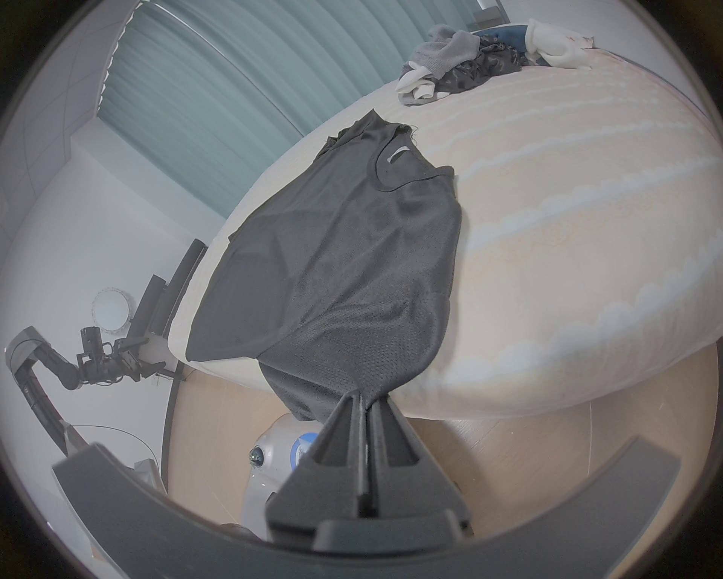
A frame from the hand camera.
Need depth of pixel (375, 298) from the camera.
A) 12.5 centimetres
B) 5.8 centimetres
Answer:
A
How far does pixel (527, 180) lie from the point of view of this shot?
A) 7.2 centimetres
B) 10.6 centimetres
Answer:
B
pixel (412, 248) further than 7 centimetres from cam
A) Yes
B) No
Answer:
A
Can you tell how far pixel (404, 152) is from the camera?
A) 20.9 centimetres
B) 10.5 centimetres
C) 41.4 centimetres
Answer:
A
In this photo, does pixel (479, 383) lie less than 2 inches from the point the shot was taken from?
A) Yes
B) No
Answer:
B
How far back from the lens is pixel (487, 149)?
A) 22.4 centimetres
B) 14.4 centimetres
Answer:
B
